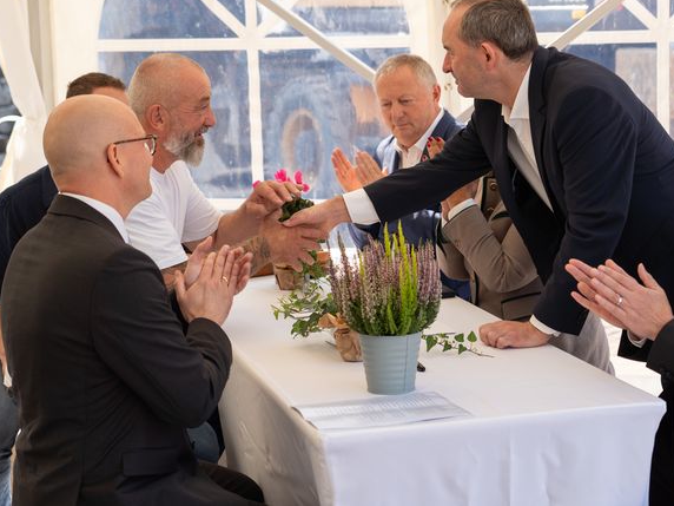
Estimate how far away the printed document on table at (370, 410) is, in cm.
218.9
